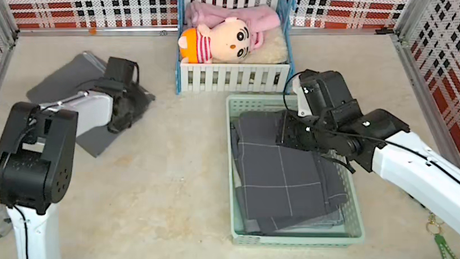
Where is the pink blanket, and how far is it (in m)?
(197, 14), 1.077 m
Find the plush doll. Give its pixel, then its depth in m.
(231, 39), 1.016 m
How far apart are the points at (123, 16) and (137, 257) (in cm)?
70.3
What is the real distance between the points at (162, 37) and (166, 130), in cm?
33.7
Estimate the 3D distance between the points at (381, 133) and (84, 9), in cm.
93.0
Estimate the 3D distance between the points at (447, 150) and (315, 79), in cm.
59.4
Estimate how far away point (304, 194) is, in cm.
84.7
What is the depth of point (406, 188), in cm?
53.5
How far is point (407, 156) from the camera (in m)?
0.529
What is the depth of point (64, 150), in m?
0.554
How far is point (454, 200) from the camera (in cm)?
47.3
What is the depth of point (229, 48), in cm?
100.4
